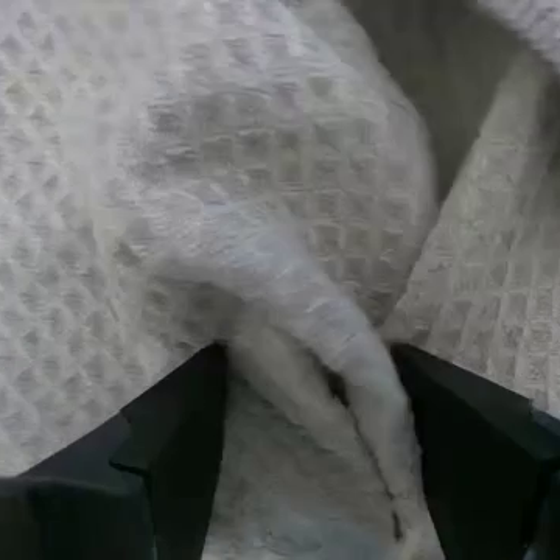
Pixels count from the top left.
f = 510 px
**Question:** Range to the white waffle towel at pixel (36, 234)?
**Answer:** approximately 109 millimetres

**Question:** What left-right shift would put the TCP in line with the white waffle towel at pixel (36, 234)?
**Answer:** 58 millimetres to the left

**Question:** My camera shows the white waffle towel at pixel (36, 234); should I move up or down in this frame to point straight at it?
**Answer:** up

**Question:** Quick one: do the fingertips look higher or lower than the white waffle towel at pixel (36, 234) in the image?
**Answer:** lower

